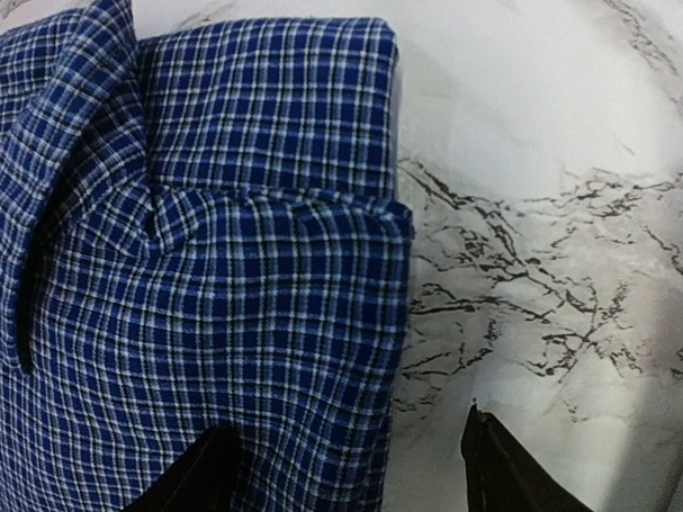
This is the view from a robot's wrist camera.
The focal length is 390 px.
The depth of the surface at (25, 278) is 10 cm.
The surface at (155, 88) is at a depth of 10 cm.
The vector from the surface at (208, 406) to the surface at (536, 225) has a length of 10 cm.
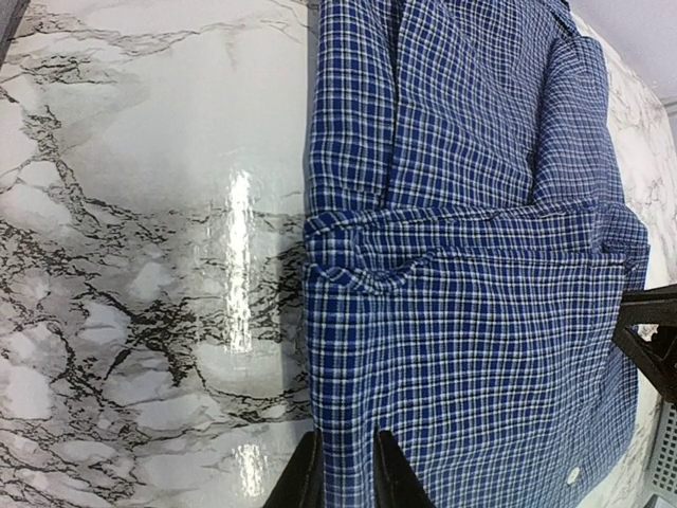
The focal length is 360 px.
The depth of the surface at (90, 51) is 10 cm.
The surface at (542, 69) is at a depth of 22 cm.
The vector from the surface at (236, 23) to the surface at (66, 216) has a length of 11 cm.
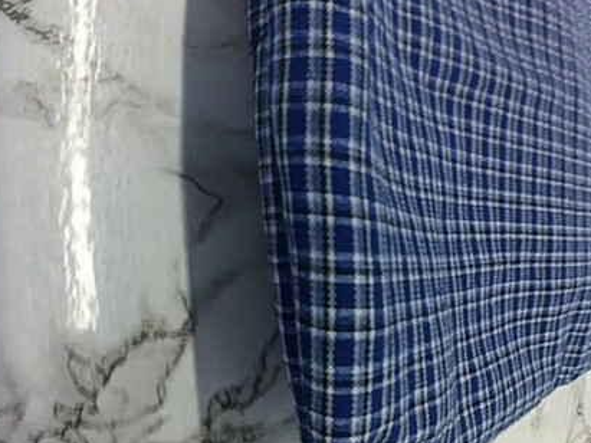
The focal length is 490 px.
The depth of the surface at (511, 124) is 16 cm.
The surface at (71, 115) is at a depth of 9 cm.
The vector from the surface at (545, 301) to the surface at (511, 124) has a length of 7 cm.
